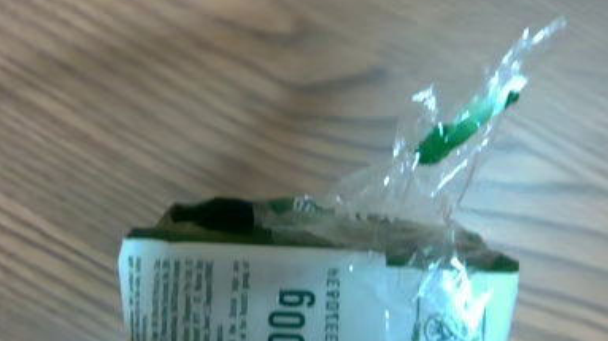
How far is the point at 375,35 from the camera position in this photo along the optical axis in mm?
206

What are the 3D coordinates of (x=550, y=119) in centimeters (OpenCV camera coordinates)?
(9.8, -2.0, 20.4)

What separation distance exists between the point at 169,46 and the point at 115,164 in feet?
0.170

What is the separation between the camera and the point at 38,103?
8.33 inches

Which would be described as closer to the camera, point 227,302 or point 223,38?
point 227,302

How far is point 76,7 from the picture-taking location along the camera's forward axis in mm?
210

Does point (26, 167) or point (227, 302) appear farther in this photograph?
point (26, 167)

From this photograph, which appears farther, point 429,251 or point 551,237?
point 551,237

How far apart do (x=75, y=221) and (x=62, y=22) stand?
0.080m

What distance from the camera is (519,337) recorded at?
207 mm

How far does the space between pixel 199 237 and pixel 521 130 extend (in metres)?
0.170

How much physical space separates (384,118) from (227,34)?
7.0 centimetres

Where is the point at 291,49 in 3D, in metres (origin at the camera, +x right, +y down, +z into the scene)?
(-0.005, -0.047, 0.207)

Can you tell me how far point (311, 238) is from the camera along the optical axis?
7.1cm

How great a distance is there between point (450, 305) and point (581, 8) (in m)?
0.182

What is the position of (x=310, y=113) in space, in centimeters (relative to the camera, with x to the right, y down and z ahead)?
(0.3, -2.2, 20.8)

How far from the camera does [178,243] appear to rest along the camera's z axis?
0.068 metres

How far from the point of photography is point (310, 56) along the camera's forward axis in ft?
0.678

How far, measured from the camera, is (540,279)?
206mm

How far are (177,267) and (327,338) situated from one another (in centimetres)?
2.2

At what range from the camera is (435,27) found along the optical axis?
0.204m
